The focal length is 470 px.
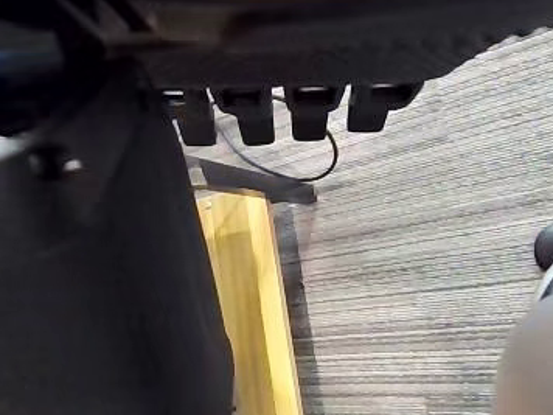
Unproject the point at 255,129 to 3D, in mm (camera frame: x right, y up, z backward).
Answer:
(-6, 23, -137)

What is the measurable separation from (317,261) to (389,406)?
0.667 feet

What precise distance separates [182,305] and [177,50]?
3.0cm

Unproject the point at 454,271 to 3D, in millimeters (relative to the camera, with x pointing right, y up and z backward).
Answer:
(213, -76, -569)

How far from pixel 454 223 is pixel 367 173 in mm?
125

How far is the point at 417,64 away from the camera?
0.221 ft

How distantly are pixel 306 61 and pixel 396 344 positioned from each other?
589 mm

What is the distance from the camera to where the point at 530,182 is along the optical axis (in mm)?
535

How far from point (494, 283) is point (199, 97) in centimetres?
53.5

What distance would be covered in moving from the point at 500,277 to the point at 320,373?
0.868ft

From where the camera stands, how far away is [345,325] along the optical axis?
0.631 meters

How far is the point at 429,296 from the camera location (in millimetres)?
581

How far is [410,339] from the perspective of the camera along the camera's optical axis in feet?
1.934

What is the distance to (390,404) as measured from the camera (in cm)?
59.8

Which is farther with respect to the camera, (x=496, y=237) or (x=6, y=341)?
(x=496, y=237)

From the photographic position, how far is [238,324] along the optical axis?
0.548m

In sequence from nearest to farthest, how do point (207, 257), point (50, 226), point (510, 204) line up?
point (50, 226) → point (207, 257) → point (510, 204)

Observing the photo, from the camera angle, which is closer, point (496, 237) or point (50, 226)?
point (50, 226)

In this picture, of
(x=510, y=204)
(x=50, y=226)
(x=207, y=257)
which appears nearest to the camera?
(x=50, y=226)

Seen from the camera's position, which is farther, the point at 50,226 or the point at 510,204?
the point at 510,204

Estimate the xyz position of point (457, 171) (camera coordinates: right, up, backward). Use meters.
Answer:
(0.218, 0.044, -0.572)

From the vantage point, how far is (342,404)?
628mm

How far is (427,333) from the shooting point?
58.0cm
